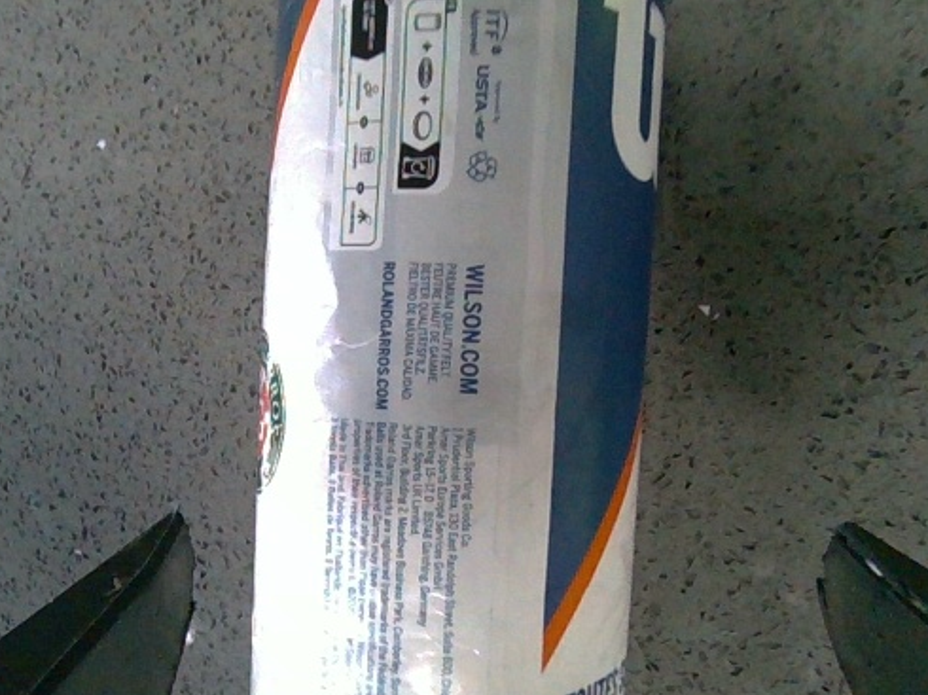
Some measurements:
1. Relative to my fingertips, how far to the side is the can @ column 464, row 173?
left by 0.3 cm
2. Is moving up or moving down in the wrist cam view what aims the gripper at the can @ column 464, row 173?
A) down B) up
B)
3. In the approach direction, what's the distance between the fingertips and the can @ column 464, row 173?
A) 5.5 cm B) 3.8 cm
B)
